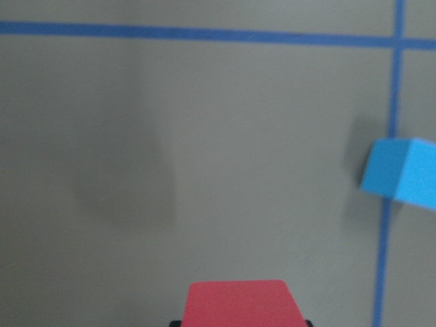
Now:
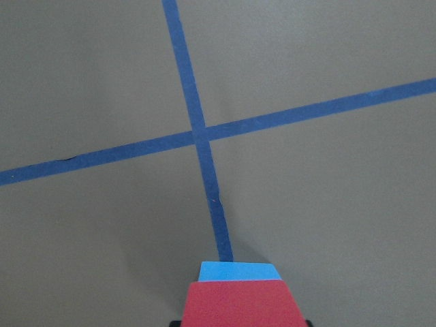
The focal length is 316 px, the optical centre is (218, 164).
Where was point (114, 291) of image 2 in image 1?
[306, 148]
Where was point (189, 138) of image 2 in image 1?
[387, 44]
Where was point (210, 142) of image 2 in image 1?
[401, 50]
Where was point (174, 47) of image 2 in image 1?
out of view
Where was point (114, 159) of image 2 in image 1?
[330, 45]
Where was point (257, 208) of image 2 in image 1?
[421, 109]
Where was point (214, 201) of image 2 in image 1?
[393, 96]
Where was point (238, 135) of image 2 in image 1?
[421, 51]
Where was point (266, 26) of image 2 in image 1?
out of view
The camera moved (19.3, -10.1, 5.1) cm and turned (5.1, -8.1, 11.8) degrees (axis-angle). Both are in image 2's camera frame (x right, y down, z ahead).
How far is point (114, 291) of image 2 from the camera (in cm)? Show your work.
Match in image 1: (306, 148)
Lens distortion: small
With the camera's turn undone = (306, 148) rotated by (-5.1, 8.1, -11.8) degrees = (353, 153)
Shift in x = 353 - 114 = 239 px
Pixels from centre = 353 - 218 = 135 px
Depth = (focal length · move right - pixels from centre · move ahead) / shift = (316 · 19.3 - 135 · 5.1) / 239 = (6098.8 - 688.5) / 239 = 5410.3 / 239 = 22.6 cm
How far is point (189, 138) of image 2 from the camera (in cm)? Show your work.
Match in image 1: (387, 44)
Lens distortion: small
With the camera's turn undone = (387, 44) rotated by (-5.1, 8.1, -11.8) degrees = (414, 29)
Shift in x = 414 - 189 = 225 px
Pixels from centre = 414 - 218 = 196 px
Depth = (focal length · move right - pixels from centre · move ahead) / shift = (316 · 19.3 - 196 · 5.1) / 225 = (6098.8 - 999.6) / 225 = 5099.2 / 225 = 22.7 cm
